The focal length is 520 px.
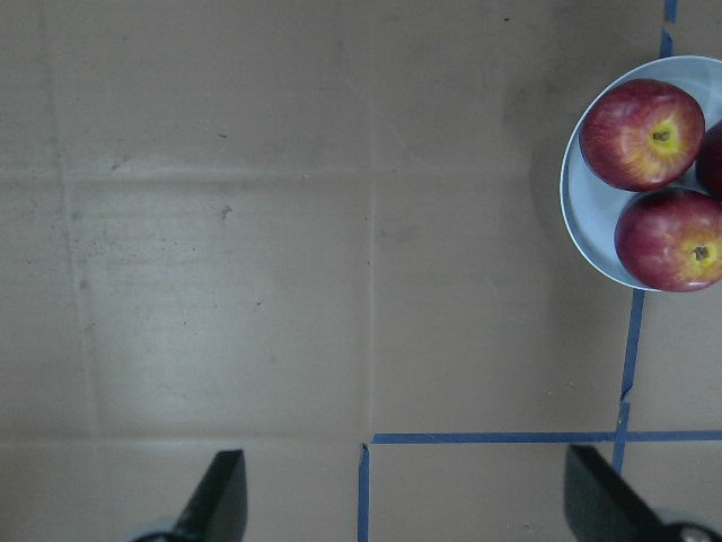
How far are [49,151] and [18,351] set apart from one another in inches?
6.92

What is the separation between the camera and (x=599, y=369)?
0.465 meters

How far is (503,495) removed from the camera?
49.2cm

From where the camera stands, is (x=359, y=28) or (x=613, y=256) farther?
(x=613, y=256)

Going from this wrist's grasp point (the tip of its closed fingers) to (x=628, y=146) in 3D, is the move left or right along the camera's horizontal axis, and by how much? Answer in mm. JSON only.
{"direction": "right", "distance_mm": 169}

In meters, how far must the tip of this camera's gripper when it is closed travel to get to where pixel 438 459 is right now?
0.346

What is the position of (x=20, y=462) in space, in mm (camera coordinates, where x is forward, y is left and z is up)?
(475, 312, -173)

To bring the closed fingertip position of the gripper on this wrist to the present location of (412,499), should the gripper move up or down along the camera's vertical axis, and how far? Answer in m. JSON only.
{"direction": "down", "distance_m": 0.155}

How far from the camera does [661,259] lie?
0.376 meters

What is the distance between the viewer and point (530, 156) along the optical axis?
1.388ft

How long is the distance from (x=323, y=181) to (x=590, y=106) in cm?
20.9

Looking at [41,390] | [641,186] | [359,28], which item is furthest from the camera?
[41,390]

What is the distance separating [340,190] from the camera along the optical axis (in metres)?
0.427

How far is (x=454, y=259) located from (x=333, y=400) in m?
0.165

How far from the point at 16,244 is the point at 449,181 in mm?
362

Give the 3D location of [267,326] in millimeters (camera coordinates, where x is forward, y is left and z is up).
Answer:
(452, 82, -47)

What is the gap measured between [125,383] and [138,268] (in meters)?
0.106

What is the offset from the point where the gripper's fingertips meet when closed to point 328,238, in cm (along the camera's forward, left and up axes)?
(27.5, 4.0, 8.6)

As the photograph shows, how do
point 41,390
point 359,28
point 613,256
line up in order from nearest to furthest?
1. point 359,28
2. point 613,256
3. point 41,390

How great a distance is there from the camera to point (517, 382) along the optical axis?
467 millimetres

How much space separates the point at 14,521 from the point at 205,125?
0.411 metres

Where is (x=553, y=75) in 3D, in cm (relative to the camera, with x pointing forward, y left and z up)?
(40.9, -14.9, 15.5)

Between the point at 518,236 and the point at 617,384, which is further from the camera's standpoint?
the point at 617,384

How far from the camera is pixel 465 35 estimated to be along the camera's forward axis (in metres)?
0.402

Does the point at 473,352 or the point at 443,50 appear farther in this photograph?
the point at 473,352

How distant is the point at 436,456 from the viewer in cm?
48.2

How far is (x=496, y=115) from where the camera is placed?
1.364 feet
